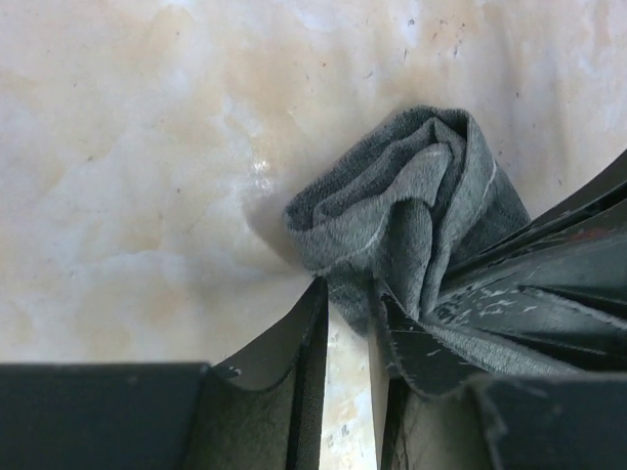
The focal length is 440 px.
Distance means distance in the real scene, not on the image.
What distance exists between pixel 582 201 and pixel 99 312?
0.506 ft

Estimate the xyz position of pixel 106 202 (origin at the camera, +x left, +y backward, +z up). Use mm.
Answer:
(58, -129, 9)

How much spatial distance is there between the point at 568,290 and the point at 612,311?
0.047 feet

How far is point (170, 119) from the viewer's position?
0.438 ft

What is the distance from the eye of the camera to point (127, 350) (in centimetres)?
13.6

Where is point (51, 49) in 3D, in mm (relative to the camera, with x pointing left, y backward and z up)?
(68, -119, 48)

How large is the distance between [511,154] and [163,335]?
0.17 meters

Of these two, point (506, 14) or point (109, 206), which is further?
point (506, 14)

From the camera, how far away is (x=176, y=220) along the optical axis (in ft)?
0.45

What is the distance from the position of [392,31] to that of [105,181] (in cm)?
11.3

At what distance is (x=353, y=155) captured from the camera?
159mm

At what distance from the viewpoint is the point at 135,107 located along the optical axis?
5.09 inches

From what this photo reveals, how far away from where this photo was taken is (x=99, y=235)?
0.13m

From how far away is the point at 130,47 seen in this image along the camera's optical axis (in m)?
0.13

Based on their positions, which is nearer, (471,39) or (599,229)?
(599,229)

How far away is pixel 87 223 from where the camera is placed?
12.8 centimetres

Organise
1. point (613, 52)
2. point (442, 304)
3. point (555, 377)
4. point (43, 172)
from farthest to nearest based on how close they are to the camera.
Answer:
point (613, 52) → point (442, 304) → point (43, 172) → point (555, 377)

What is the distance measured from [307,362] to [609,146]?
0.23 meters

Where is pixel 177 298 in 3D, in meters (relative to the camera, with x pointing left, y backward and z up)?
(0.042, -0.141, -0.020)

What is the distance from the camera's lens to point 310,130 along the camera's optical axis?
6.05 inches

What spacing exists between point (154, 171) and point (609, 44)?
0.785ft

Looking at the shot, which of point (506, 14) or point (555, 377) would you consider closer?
point (555, 377)

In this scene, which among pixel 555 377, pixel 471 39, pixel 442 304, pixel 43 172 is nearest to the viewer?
pixel 555 377
